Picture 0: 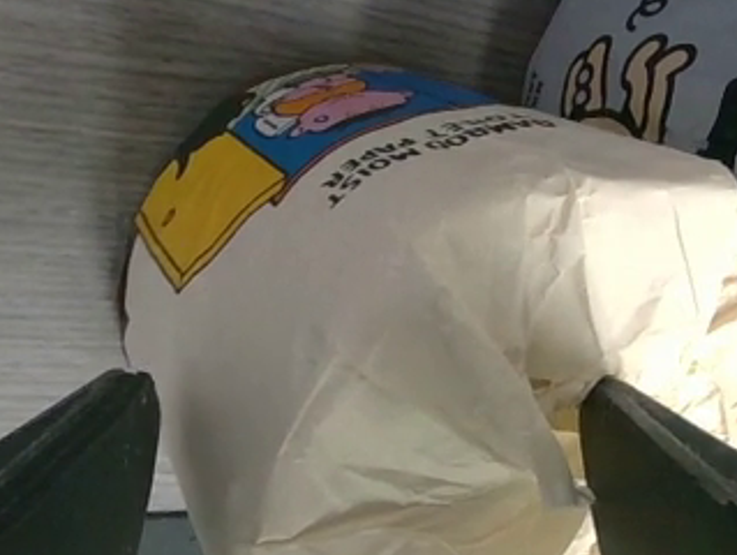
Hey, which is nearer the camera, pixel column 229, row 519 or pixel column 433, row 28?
pixel column 229, row 519
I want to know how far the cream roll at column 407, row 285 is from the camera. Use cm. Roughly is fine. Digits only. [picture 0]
13
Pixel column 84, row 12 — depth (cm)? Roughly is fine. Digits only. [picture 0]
20
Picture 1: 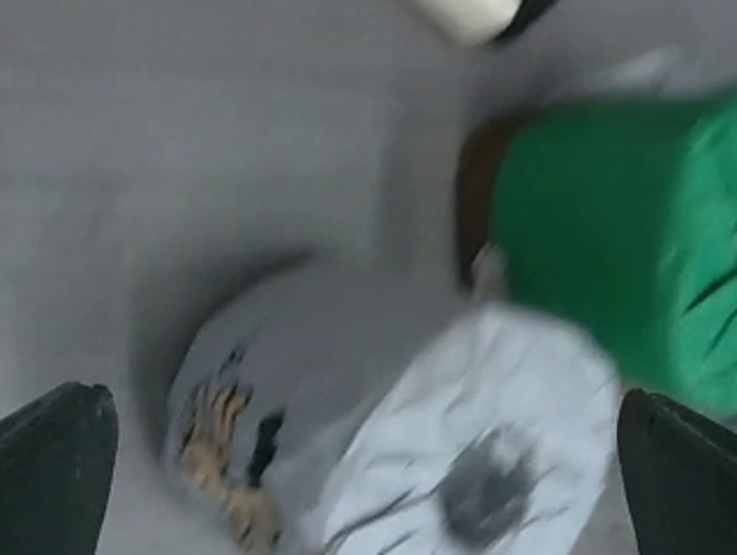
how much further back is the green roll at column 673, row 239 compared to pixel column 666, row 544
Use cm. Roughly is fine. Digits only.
17
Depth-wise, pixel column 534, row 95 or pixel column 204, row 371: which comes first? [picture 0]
pixel column 204, row 371
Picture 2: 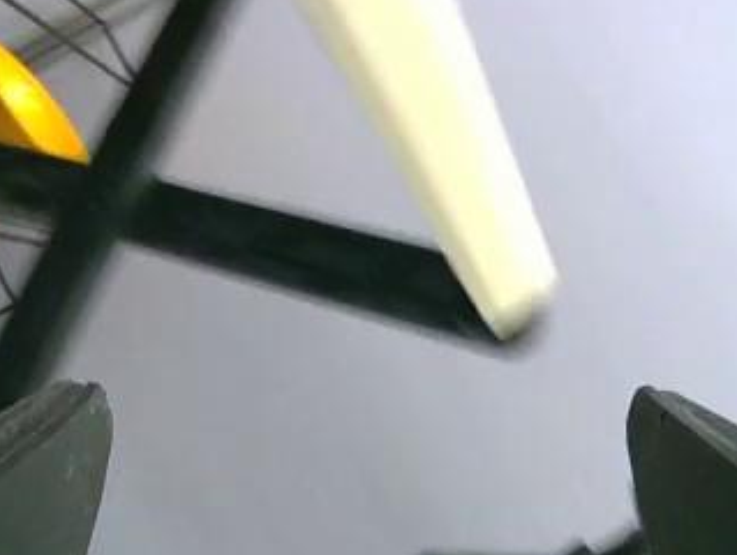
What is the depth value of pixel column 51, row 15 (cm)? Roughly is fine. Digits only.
81
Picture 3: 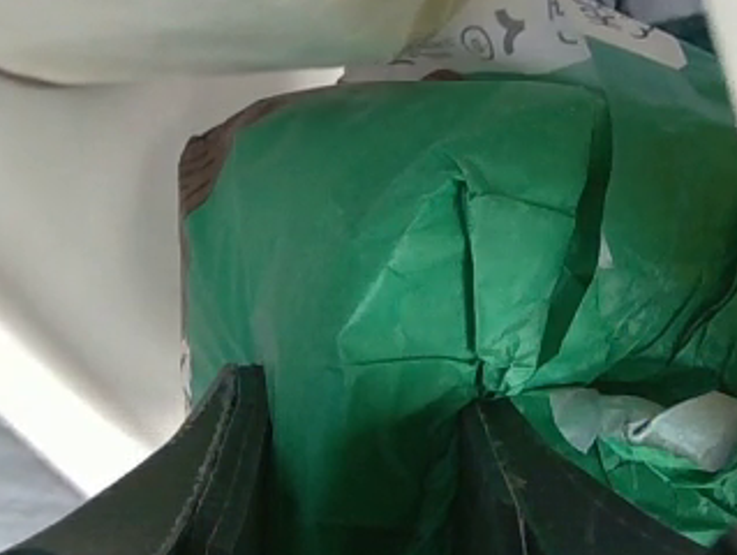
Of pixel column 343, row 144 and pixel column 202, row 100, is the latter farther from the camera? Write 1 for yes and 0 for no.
1
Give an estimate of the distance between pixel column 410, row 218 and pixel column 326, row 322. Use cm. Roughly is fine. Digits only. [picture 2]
12
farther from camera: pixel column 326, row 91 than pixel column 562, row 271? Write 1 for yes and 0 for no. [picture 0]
1
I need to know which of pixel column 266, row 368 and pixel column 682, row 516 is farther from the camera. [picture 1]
pixel column 266, row 368
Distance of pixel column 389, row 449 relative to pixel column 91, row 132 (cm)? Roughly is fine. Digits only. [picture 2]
40
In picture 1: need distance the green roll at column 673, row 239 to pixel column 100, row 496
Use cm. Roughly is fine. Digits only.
22
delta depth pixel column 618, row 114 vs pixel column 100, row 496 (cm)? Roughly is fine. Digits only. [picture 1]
20
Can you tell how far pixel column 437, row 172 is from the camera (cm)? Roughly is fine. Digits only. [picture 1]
38
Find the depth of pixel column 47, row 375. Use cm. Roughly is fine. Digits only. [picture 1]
29
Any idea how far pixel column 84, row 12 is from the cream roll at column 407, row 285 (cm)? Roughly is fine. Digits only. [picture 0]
11
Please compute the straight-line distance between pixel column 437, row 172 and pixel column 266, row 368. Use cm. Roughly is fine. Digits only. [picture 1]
14
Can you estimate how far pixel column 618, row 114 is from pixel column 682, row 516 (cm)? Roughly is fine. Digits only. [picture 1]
25
